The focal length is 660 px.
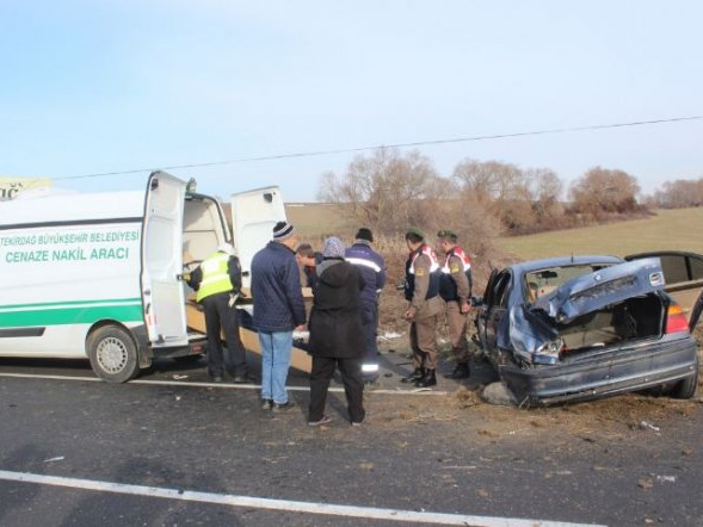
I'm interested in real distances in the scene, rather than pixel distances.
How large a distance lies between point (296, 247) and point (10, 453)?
3075 millimetres

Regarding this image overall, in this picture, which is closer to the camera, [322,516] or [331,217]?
[322,516]

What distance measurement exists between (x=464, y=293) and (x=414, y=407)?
5.45 ft

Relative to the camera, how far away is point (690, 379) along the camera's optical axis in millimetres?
5922

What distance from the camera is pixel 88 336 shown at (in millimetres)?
7995

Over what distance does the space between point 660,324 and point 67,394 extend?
6300 millimetres

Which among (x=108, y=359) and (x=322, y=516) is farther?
(x=108, y=359)

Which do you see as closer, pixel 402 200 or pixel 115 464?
pixel 115 464

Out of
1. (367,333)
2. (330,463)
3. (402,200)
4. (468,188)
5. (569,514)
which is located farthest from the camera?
(468,188)

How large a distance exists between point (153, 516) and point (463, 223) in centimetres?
2332

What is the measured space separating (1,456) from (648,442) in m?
5.10

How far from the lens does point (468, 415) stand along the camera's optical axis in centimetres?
608

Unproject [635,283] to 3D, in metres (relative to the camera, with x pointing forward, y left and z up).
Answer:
(5.46, -2.35, -0.16)

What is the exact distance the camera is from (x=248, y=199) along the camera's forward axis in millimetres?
9314

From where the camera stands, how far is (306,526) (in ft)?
12.6

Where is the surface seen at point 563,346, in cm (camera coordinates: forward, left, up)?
(573, -185, -72)

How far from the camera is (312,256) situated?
795 centimetres

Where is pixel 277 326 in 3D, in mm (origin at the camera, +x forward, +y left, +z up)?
(6286, 701, -594)

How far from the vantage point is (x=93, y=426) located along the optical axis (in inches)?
245

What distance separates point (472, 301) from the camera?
306 inches

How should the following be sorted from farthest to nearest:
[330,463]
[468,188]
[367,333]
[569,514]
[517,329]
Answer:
[468,188]
[367,333]
[517,329]
[330,463]
[569,514]

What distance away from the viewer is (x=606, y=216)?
7603 cm

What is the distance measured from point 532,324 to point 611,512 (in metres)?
2.28
